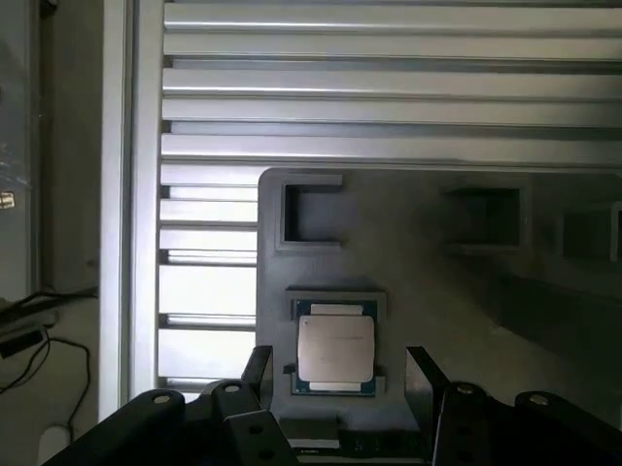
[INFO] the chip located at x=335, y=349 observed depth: 21 centimetres
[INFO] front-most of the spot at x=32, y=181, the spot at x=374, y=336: the spot at x=374, y=336
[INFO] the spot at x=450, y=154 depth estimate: 22 centimetres
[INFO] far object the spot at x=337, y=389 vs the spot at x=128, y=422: the spot at x=337, y=389
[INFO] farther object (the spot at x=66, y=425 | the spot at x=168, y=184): the spot at x=66, y=425
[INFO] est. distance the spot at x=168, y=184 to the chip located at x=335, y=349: 14 centimetres
